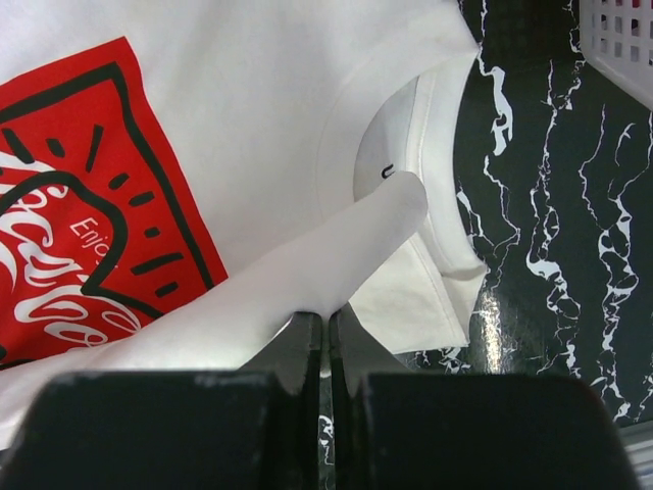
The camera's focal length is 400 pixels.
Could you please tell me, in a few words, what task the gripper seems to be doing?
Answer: Folding or handling a T-shirt
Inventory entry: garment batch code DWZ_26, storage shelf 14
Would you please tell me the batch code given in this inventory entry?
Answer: DWZ_26
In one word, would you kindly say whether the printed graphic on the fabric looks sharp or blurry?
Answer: Sharp
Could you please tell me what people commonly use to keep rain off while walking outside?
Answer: An umbrella or a raincoat
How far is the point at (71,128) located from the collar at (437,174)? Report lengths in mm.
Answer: About 209 mm
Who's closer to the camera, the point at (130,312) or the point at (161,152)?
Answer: The point at (161,152)
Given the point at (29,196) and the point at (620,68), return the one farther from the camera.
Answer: The point at (29,196)
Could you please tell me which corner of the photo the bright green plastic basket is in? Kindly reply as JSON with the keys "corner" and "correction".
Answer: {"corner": "top right", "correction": "The plastic basket is white or pale, not bright green."}
